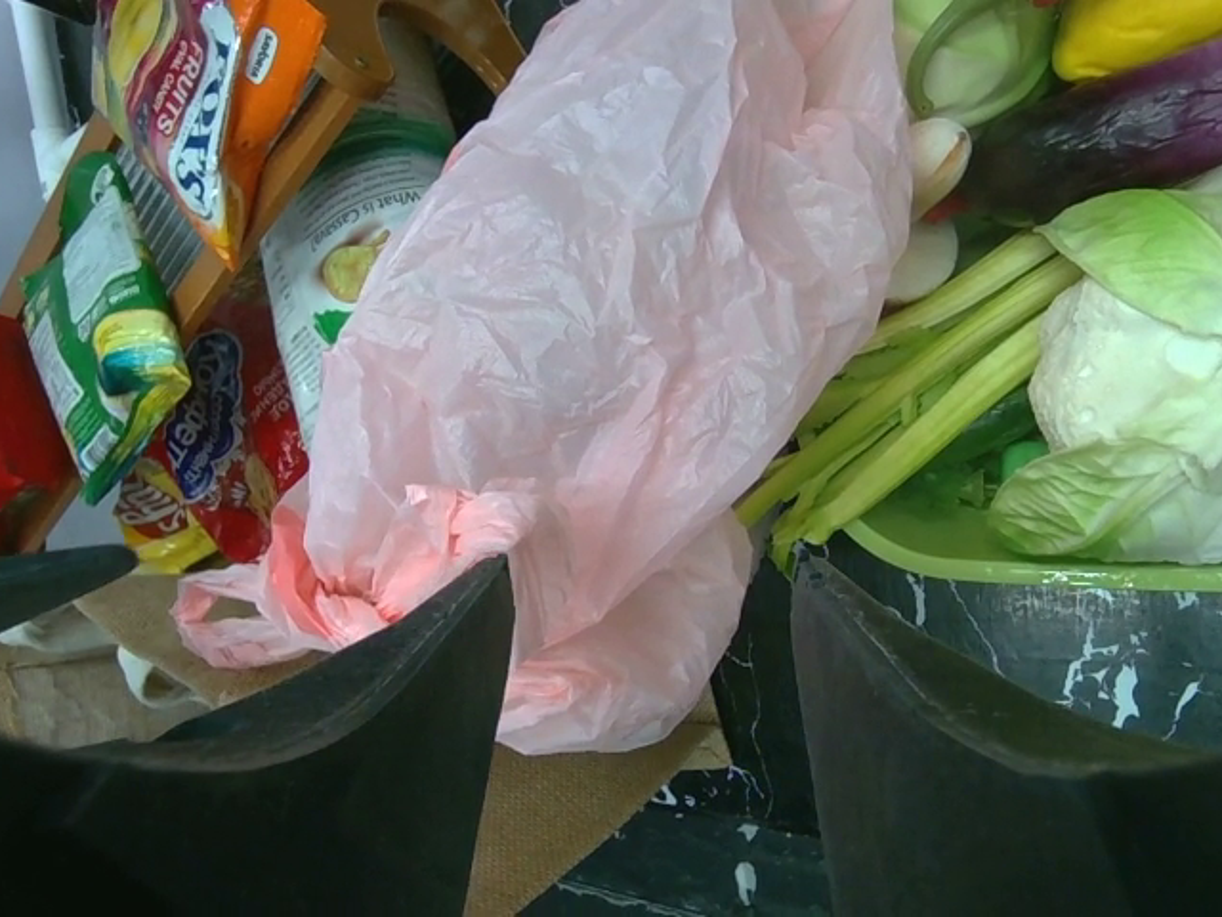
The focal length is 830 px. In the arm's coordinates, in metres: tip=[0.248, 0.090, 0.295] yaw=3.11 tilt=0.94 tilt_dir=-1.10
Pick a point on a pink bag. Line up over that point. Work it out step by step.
Pink bag: at (621, 297)
Going straight down, the gripper lands at: (963, 467)
Gap right in the image ~ -0.044 m
Gap up in the image ~ 0.057 m
Image right, in the arm's axes = (cos(yaw), sin(yaw)) = (cos(3.11), sin(3.11)) = (-1.000, 0.032)
Image up, in the arm's axes = (-sin(yaw), cos(yaw)) = (-0.032, -1.000)
Move = gap right * image right + gap up * image up = -0.044 * (-1.000, 0.032) + 0.057 * (-0.032, -1.000) = (0.042, -0.058) m
Target = tip + move = (0.248, 0.090) + (0.042, -0.058) = (0.290, 0.032) m
Distance to move = sqrt(0.042**2 + (-0.058)**2) = 0.072 m
Lined up before the move (within 0.02 m)? 0.072 >= 0.02, so no
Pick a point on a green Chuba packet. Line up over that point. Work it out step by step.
Green Chuba packet: at (100, 323)
Going straight down, the gripper lands at: (963, 467)
Gap right in the image ~ -0.405 m
Gap up in the image ~ 0.070 m
Image right, in the arm's axes = (cos(yaw), sin(yaw)) = (cos(3.11), sin(3.11)) = (-1.000, 0.032)
Image up, in the arm's axes = (-sin(yaw), cos(yaw)) = (-0.032, -1.000)
Move = gap right * image right + gap up * image up = -0.405 * (-1.000, 0.032) + 0.070 * (-0.032, -1.000) = (0.403, -0.083) m
Target = tip + move = (0.248, 0.090) + (0.403, -0.083) = (0.651, 0.007) m
Distance to move = sqrt(0.403**2 + (-0.083)**2) = 0.411 m
Lined up before the move (within 0.02 m)? 0.411 >= 0.02, so no
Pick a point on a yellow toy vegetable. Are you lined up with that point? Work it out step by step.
Yellow toy vegetable: at (1106, 39)
Going straight down, the gripper lands at: (963, 467)
Gap right in the image ~ 0.053 m
Gap up in the image ~ 0.154 m
Image right, in the arm's axes = (cos(yaw), sin(yaw)) = (cos(3.11), sin(3.11)) = (-1.000, 0.032)
Image up, in the arm's axes = (-sin(yaw), cos(yaw)) = (-0.032, -1.000)
Move = gap right * image right + gap up * image up = 0.053 * (-1.000, 0.032) + 0.154 * (-0.032, -1.000) = (-0.058, -0.152) m
Target = tip + move = (0.248, 0.090) + (-0.058, -0.152) = (0.190, -0.062) m
Distance to move = sqrt((-0.058)**2 + (-0.152)**2) = 0.163 m
Lined up (within 0.02 m)? 0.163 >= 0.02, so no
